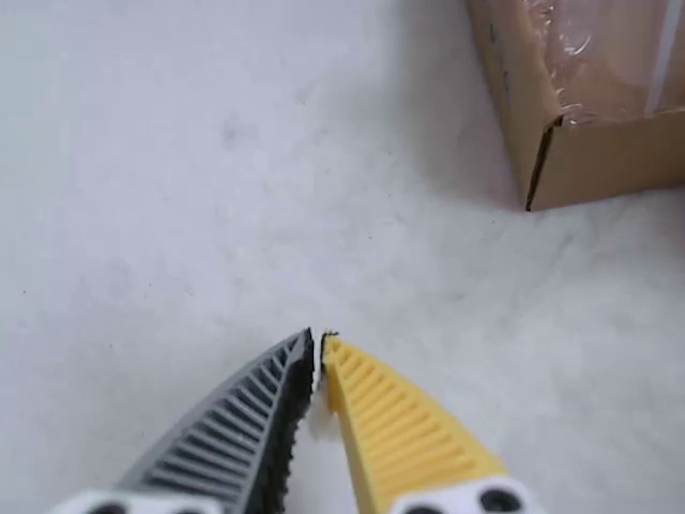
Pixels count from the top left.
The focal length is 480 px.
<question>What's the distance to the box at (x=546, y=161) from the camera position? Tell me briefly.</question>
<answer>5.7 in, roughly.</answer>
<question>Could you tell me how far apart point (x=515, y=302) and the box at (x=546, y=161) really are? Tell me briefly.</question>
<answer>About 1.9 in, straight-line.</answer>
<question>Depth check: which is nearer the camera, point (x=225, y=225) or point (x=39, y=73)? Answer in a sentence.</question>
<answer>The nearer one is point (x=225, y=225).</answer>
